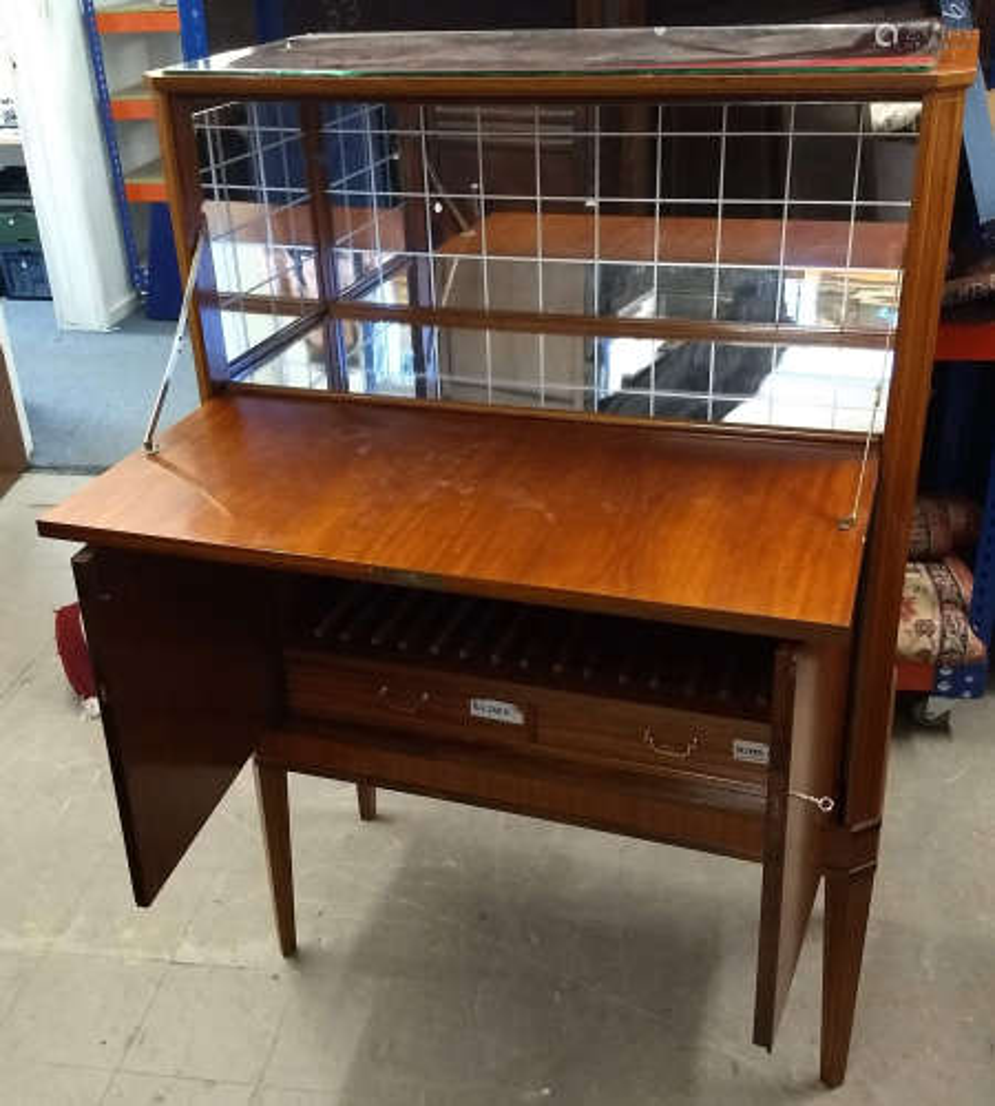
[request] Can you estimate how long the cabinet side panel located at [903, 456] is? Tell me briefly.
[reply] Lengthwise, the cabinet side panel located at [903, 456] comes in at around 2.8 ft.
